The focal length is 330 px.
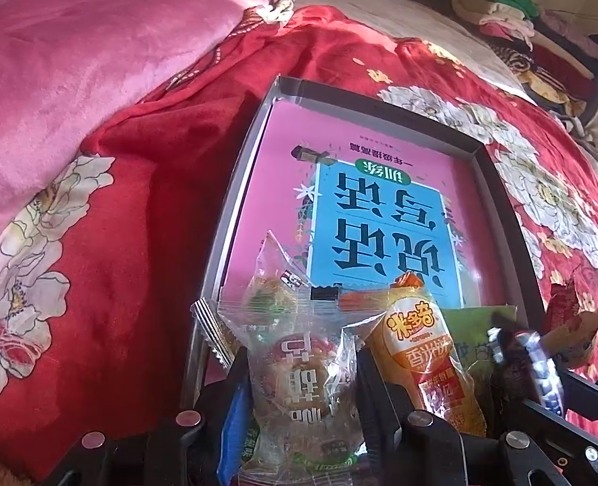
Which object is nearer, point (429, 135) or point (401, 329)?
point (401, 329)

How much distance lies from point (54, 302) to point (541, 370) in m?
0.259

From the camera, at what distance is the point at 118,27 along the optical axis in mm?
215

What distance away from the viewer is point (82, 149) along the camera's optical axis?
20.8 centimetres

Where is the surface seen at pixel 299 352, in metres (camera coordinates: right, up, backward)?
(0.000, -0.035, -0.100)

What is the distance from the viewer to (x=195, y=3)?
0.317m

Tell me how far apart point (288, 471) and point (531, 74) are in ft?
6.106

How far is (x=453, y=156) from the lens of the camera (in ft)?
1.005

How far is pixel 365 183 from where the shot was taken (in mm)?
254

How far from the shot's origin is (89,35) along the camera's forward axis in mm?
191

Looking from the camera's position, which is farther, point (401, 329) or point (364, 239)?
point (364, 239)

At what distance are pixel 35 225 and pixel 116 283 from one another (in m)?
0.102

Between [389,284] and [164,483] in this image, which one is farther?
[389,284]

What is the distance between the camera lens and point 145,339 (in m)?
0.155

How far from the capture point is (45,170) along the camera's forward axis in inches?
7.14

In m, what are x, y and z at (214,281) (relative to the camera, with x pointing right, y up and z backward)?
(-0.041, -0.018, -0.155)

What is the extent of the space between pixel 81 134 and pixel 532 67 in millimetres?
1858
